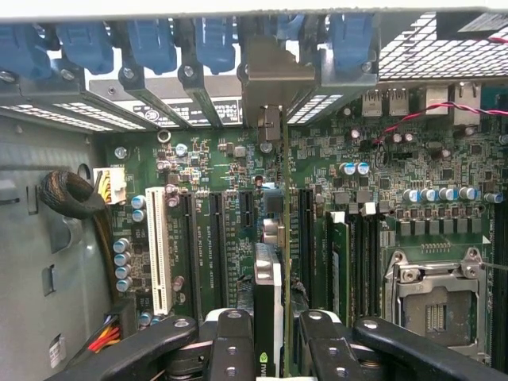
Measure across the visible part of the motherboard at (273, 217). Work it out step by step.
Actual span ≈ 26.7 cm
Endpoints: (126, 202), (495, 240)
Span in pixels = √((495 − 126)² + (240 − 202)²) = 371 px
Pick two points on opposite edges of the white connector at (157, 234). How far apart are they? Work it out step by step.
Actual span ≈ 8.5 cm
Endpoints: (155, 188), (163, 313)
Span in pixels = √((163 − 155)² + (313 − 188)²) = 125 px
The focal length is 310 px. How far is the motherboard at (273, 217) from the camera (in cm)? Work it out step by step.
Depth = focal length × actual span / span in pixels = 310 × 26.7 / 371 = 22.3 cm
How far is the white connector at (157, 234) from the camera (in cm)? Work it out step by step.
Depth = focal length × actual span / span in pixels = 310 × 8.5 / 125 = 21.1 cm
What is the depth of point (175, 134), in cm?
21.4
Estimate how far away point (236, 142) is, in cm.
21.6
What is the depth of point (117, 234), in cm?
21.7
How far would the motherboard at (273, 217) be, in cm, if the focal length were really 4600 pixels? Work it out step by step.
Depth = focal length × actual span / span in pixels = 4600 × 26.7 / 371 = 331.1 cm
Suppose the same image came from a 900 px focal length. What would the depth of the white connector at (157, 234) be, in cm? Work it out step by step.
Depth = focal length × actual span / span in pixels = 900 × 8.5 / 125 = 61.2 cm
